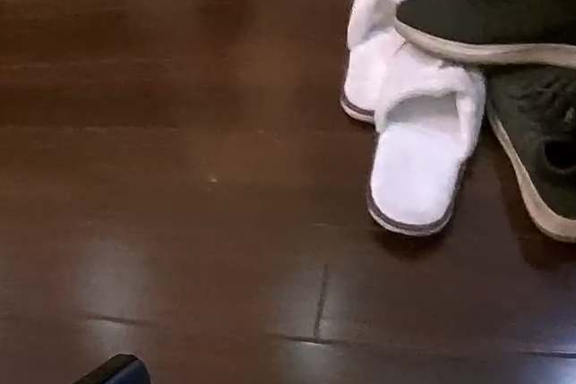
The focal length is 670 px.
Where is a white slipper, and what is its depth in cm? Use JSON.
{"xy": [429, 103], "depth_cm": 64.8}
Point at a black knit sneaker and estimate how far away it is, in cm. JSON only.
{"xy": [539, 14], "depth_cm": 61.2}
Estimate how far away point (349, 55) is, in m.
0.719
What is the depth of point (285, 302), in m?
0.568
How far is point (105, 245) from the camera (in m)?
0.610
